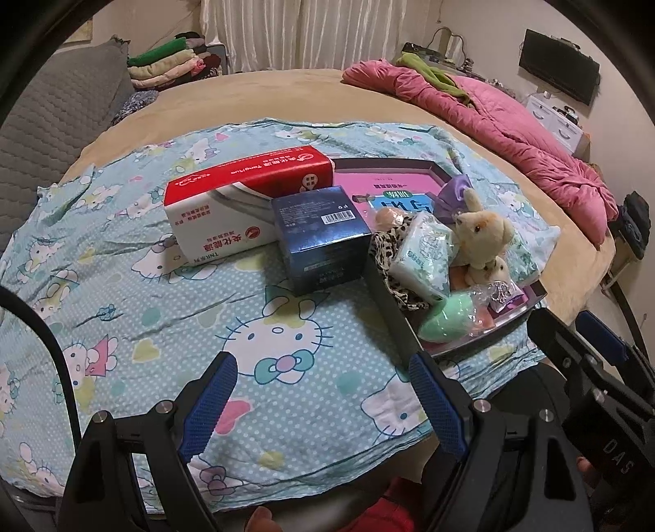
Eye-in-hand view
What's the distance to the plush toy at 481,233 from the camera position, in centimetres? 18.8
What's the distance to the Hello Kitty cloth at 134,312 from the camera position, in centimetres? 20.5
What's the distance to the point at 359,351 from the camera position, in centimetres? 21.3
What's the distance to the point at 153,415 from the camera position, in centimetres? 6.1
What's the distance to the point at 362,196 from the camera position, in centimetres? 33.5
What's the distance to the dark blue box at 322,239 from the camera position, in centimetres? 20.3
